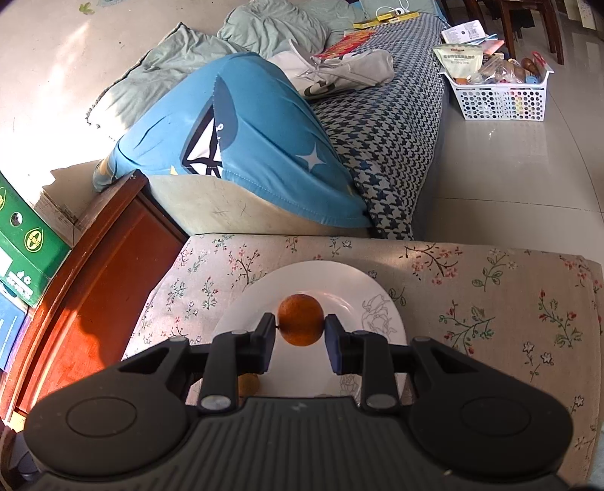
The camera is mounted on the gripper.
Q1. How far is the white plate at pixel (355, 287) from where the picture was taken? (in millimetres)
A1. About 240 mm.

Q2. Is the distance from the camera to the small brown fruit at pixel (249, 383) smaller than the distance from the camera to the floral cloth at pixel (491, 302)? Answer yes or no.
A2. No.

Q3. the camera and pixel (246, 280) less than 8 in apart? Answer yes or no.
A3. No.

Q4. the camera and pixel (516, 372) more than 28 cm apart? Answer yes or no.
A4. No.

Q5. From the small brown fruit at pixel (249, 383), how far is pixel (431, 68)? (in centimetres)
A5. About 92.8 cm.

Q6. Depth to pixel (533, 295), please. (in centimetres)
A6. About 16.2 cm.

